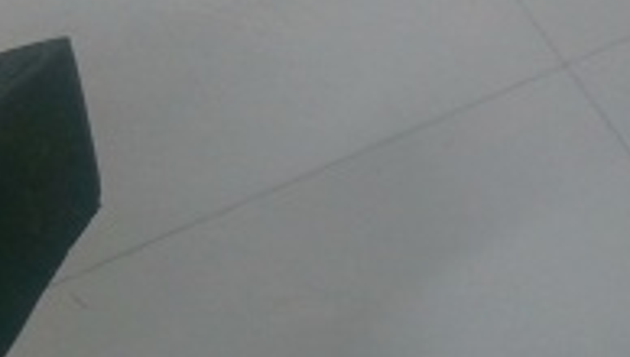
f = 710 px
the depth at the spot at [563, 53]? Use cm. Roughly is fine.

23 cm.

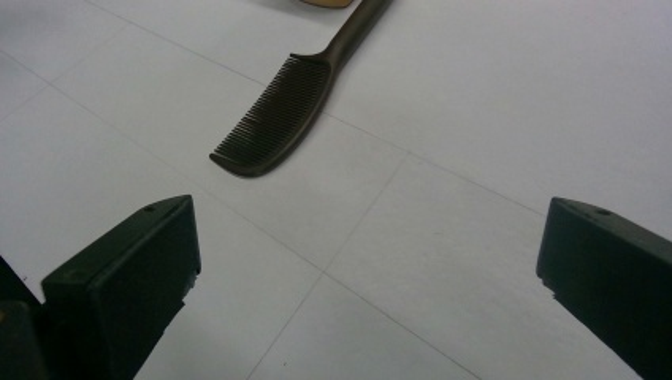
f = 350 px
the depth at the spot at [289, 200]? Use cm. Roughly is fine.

22 cm.

